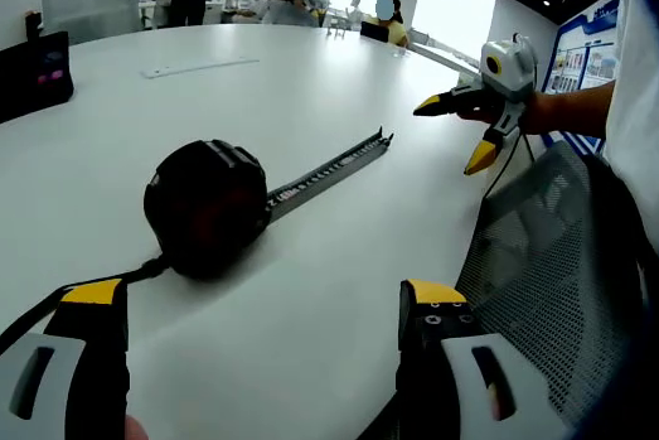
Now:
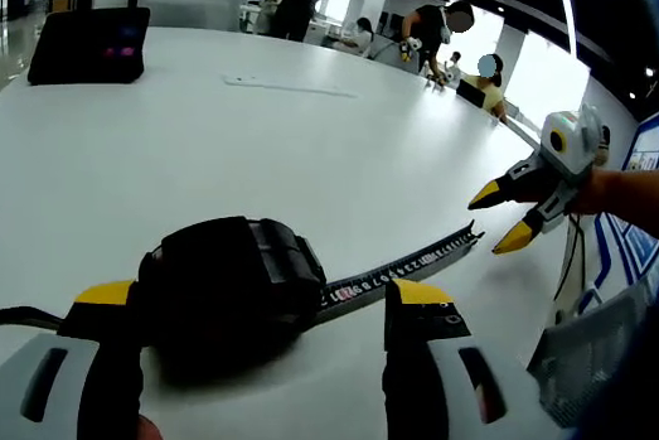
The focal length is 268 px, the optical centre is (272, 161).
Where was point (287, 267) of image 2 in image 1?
[235, 157]
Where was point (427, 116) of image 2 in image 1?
[333, 60]
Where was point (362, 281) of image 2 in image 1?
[298, 184]
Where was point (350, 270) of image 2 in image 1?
[288, 178]
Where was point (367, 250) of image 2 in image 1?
[297, 166]
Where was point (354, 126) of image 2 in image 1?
[265, 83]
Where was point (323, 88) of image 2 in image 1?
[230, 60]
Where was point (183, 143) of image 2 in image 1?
[130, 132]
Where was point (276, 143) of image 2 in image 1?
[203, 111]
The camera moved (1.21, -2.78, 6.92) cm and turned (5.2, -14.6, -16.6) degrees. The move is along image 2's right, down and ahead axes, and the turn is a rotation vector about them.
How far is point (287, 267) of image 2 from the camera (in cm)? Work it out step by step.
In image 1: (235, 157)
Lens distortion: too large to triangulate
Depth ≈ 9.3 cm
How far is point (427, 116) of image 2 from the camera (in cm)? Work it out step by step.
In image 1: (333, 60)
Lens distortion: too large to triangulate
Depth ≈ 68.0 cm
